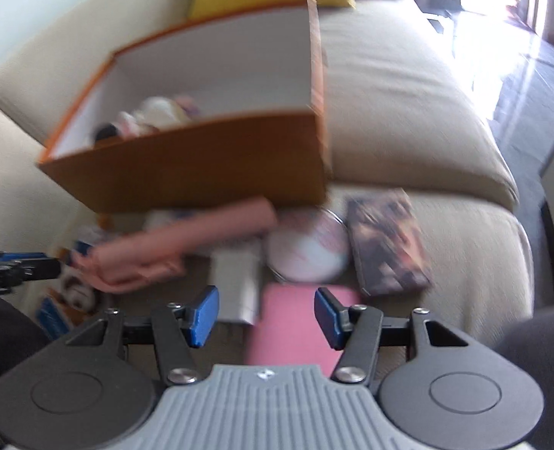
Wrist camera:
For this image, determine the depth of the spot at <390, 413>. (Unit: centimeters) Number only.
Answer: 4.4
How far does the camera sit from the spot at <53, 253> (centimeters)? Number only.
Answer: 30.8
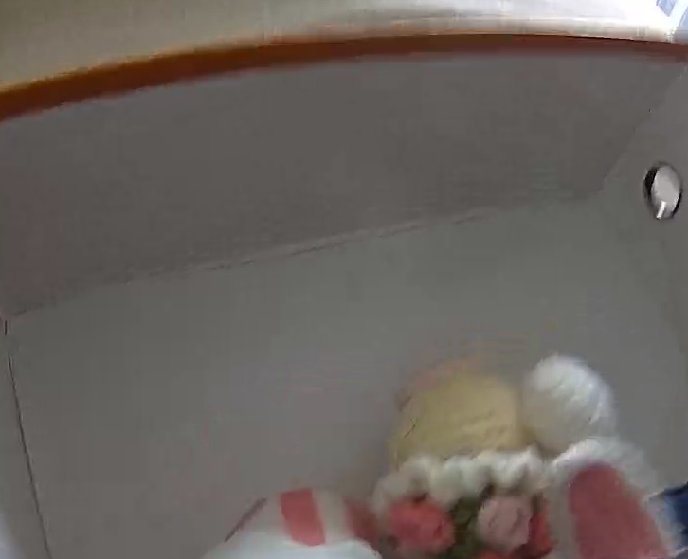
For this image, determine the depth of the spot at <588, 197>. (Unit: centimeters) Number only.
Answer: 34.3
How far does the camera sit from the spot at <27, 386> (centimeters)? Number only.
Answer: 24.4
